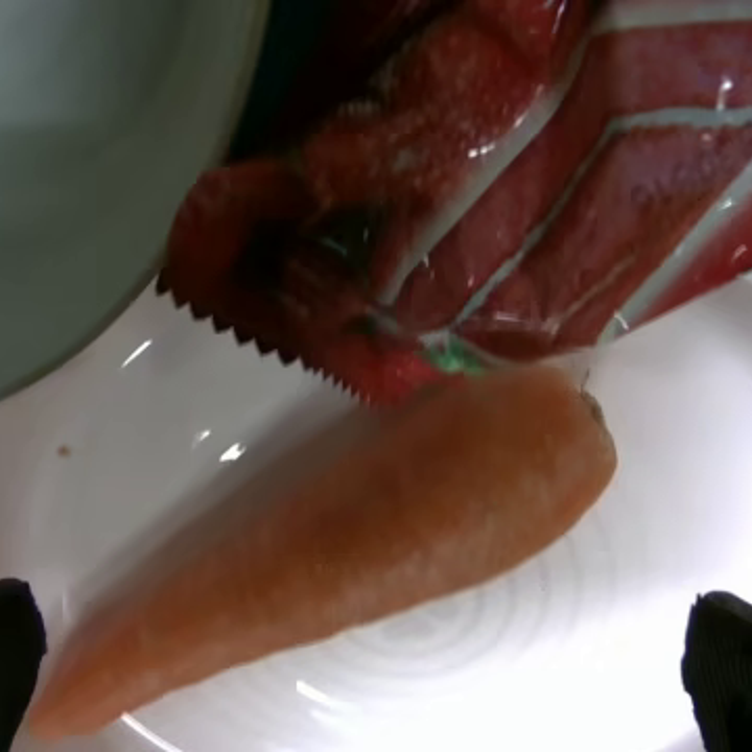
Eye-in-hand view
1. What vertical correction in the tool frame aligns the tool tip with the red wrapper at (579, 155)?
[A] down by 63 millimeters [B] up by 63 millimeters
B
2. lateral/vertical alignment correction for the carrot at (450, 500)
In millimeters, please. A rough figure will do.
right by 14 millimeters, up by 9 millimeters
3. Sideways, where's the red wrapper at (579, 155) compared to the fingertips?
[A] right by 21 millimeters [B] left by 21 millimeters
A
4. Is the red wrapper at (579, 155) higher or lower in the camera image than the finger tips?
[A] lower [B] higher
B
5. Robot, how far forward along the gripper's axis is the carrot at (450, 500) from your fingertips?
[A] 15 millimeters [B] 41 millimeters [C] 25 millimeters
A
